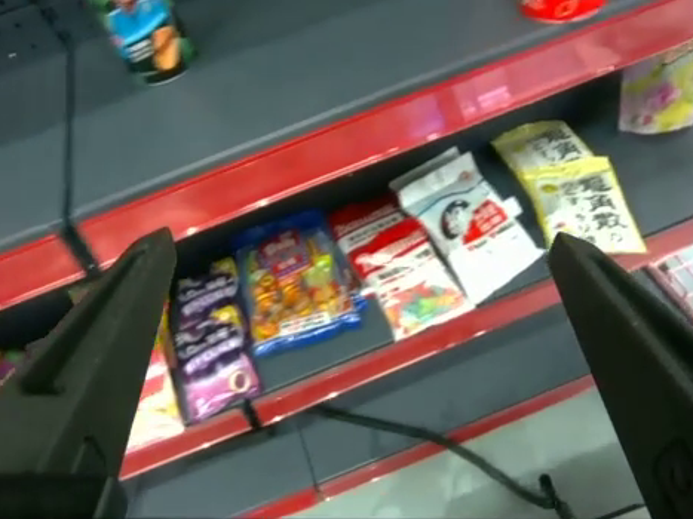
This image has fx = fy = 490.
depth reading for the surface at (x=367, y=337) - 73 centimetres
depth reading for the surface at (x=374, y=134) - 39 centimetres
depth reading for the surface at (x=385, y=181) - 88 centimetres
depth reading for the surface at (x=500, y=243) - 75 centimetres
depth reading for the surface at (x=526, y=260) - 75 centimetres
